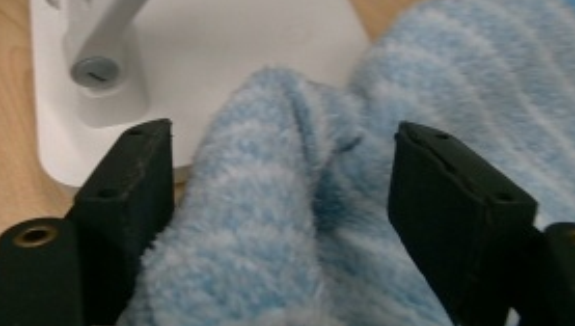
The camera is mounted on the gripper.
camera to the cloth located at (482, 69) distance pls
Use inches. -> About 5.7 inches
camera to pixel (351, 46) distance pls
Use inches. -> About 7.0 inches
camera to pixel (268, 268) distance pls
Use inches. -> About 2.9 inches
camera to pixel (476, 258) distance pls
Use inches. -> About 3.0 inches
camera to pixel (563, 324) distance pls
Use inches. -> About 2.4 inches
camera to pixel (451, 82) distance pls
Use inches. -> About 5.3 inches
